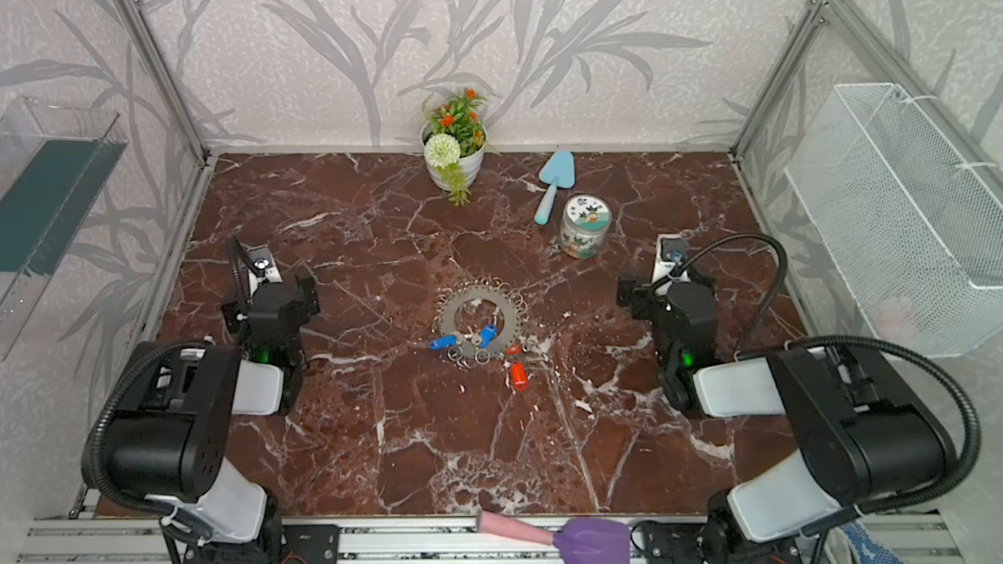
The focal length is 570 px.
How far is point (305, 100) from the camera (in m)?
1.190
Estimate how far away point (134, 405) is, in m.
0.478
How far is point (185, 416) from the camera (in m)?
0.475
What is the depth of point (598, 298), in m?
1.015
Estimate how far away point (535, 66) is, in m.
1.134
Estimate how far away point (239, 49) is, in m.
1.089
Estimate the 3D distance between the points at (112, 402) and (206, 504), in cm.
15.0
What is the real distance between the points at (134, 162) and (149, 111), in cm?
11.5
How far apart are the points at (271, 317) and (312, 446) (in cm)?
25.6
